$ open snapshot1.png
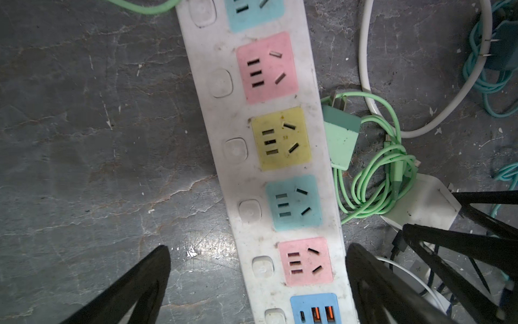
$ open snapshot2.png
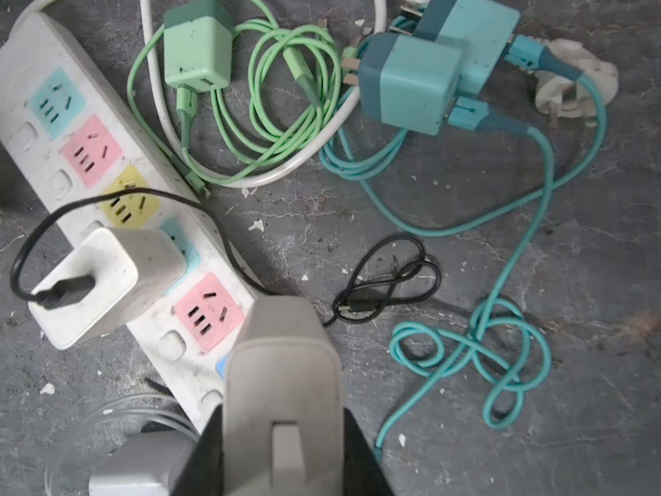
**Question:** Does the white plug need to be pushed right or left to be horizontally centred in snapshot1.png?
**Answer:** left

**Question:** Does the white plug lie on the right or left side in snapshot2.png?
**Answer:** left

